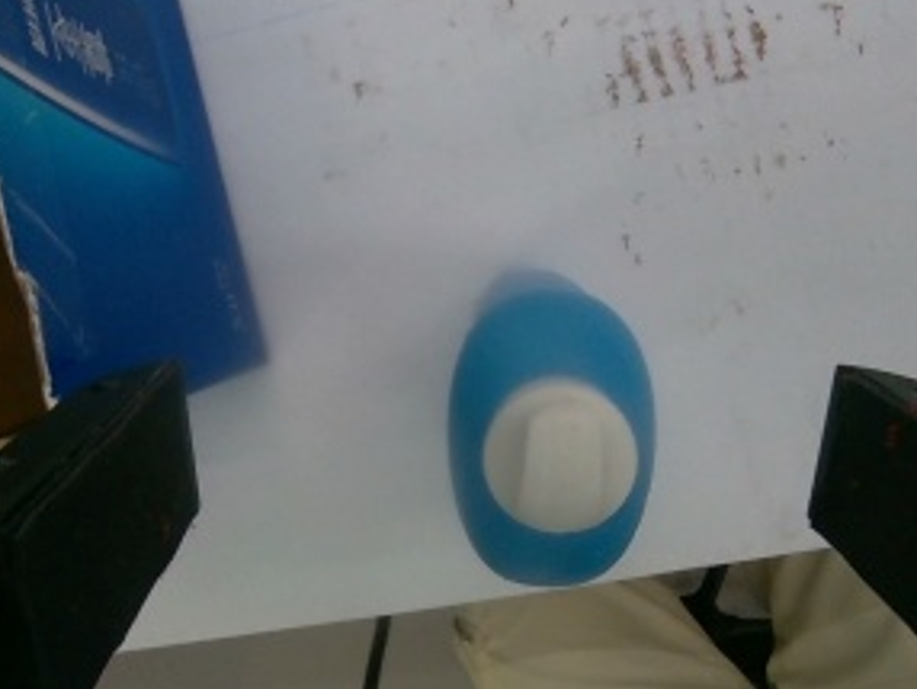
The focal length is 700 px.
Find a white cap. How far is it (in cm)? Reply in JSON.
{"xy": [559, 459], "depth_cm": 14.2}
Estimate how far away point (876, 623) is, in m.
0.451
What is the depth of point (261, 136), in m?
0.330
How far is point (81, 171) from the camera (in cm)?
21.6
